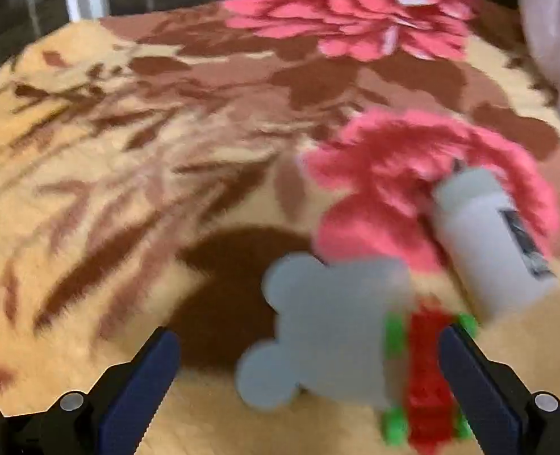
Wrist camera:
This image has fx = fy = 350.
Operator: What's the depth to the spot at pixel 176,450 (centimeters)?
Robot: 12.5 cm.
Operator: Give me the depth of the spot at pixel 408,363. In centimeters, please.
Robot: 12.7 cm.
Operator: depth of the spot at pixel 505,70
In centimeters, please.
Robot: 34.8 cm.
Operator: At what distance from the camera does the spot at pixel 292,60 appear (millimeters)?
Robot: 321 mm.
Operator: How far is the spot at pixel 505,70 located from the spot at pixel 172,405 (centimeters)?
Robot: 48.7 cm.
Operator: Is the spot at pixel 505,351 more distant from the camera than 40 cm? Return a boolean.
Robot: False
